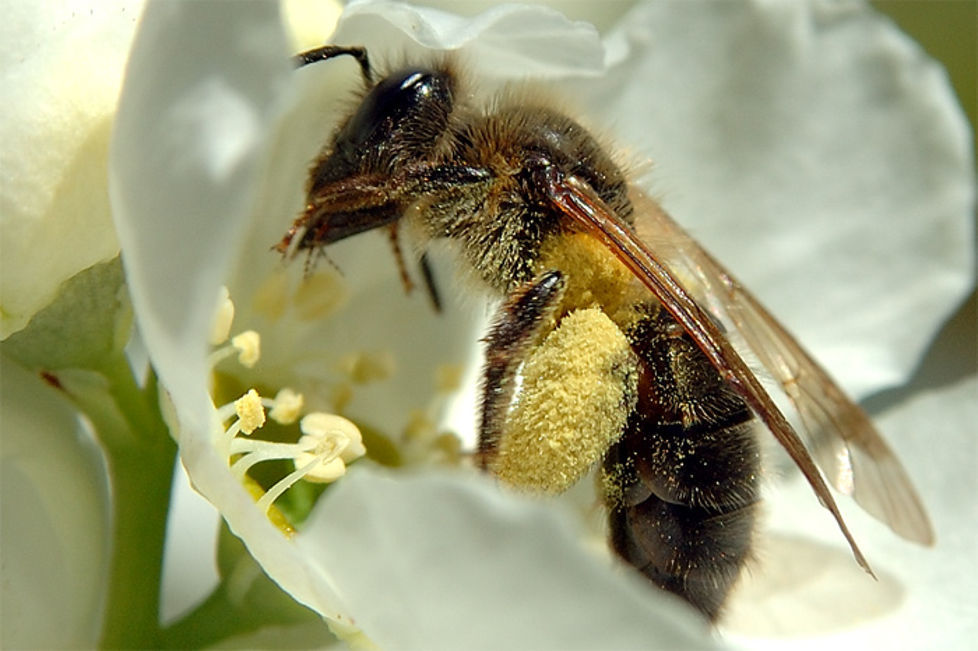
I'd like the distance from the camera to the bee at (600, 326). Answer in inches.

The bee at (600, 326) sits about 1.6 in away.

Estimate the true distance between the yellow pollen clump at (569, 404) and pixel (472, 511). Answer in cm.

Best guess: 0.8 cm.

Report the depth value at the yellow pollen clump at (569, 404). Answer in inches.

Approximately 1.6 in.

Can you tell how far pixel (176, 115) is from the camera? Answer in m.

0.034 m, roughly.

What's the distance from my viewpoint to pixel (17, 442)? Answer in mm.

About 41 mm.

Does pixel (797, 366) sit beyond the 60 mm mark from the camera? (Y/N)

N

